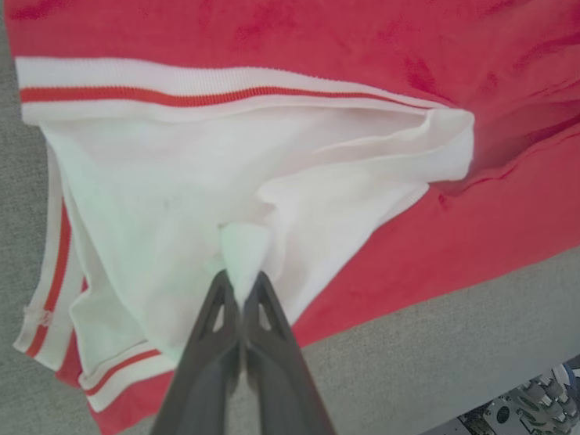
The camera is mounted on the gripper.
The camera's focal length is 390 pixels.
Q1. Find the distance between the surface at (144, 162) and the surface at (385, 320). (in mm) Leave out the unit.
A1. 148

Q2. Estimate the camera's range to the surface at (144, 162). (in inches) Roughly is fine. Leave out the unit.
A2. 5

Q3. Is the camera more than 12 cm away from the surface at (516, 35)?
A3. Yes.

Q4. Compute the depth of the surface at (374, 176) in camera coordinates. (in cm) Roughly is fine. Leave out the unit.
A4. 17

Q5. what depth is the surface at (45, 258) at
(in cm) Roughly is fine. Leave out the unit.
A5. 14

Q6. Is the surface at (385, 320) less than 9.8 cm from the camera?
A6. No.

